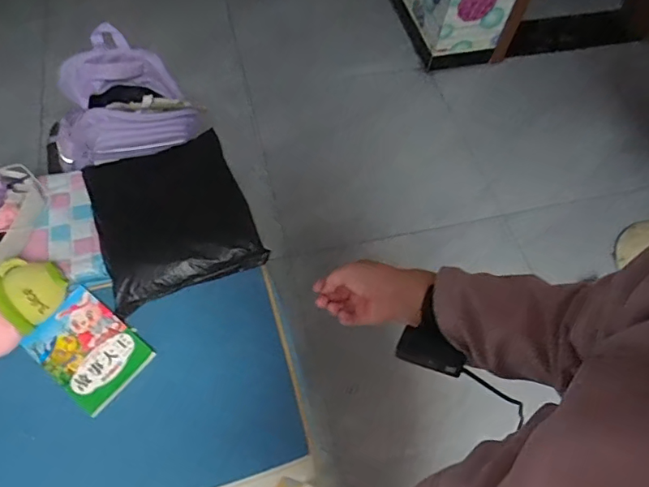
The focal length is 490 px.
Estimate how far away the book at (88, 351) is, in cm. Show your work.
Opposite edges: (52, 313), (125, 386)
Physical size: about 22.8 cm
Apparent size = sqrt((125 - 52)^2 + (386 - 313)^2) = 103 px
Distance from the camera = focal length * physical size / apparent size = 490 * 22.8 / 103 = 108.5 cm
